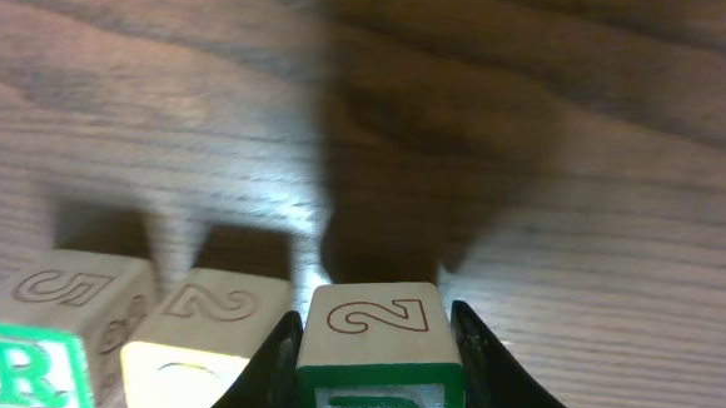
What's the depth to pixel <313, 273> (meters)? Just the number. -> 0.110
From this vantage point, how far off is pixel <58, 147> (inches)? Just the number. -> 4.0
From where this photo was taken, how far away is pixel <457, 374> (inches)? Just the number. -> 2.7
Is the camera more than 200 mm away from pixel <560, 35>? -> no
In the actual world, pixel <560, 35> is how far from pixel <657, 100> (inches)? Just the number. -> 1.0
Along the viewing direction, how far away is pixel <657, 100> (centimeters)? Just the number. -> 8.6
